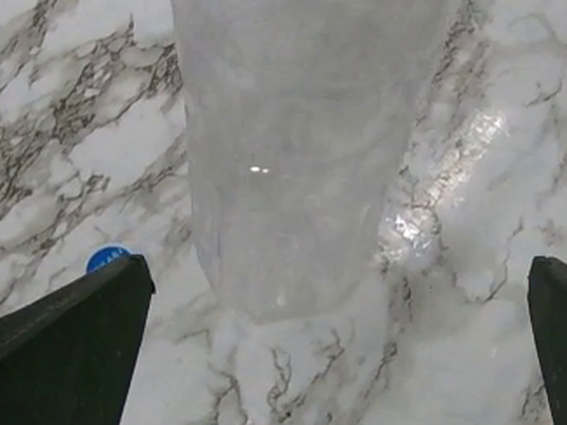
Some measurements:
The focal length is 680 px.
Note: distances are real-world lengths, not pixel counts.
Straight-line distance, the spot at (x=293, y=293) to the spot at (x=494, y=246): 113 mm.
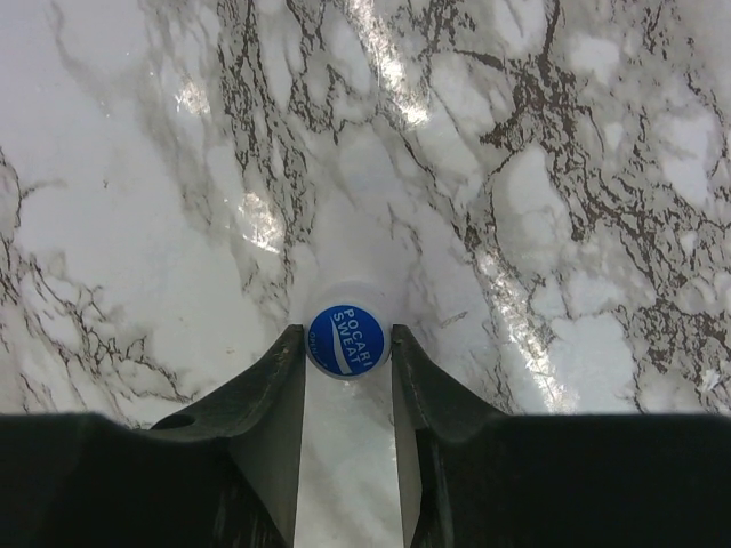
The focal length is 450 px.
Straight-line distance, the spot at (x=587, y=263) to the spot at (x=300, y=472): 108 mm.
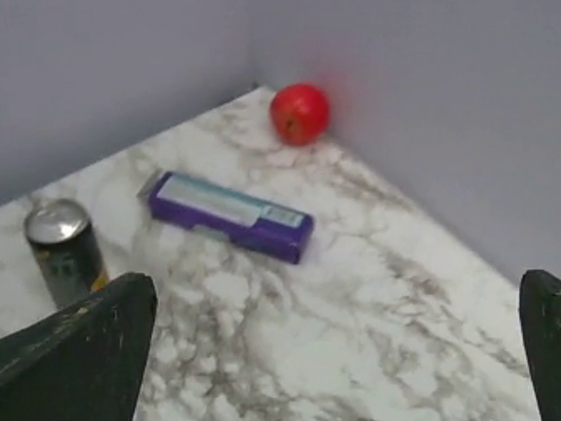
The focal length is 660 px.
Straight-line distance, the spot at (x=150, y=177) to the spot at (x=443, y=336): 414 mm.
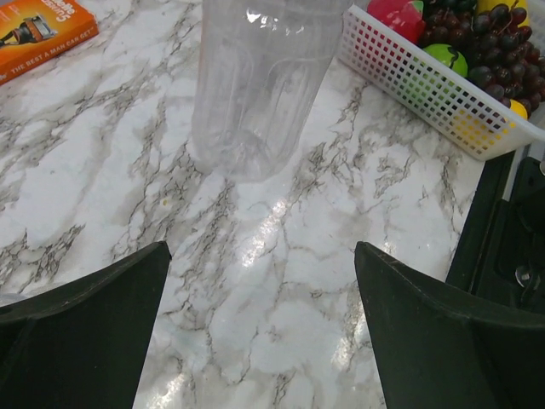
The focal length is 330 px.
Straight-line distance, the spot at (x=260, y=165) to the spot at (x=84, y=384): 351 mm.
